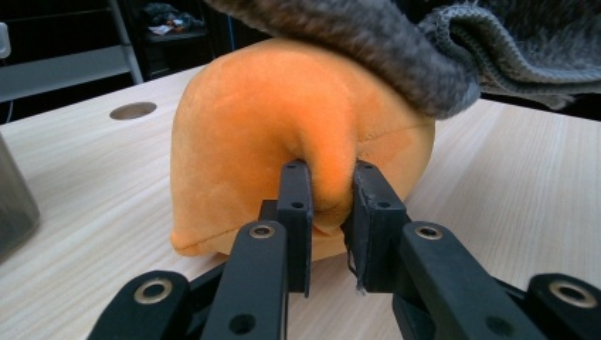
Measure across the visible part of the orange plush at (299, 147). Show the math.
True span ≈ 10.3 cm
Opposite edges: (172, 144), (430, 152)
Span in pixels = √((430 − 172)² + (152 − 144)²) = 258 px
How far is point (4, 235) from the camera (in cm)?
17.2
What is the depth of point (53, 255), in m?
0.173
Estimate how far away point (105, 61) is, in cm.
173.0
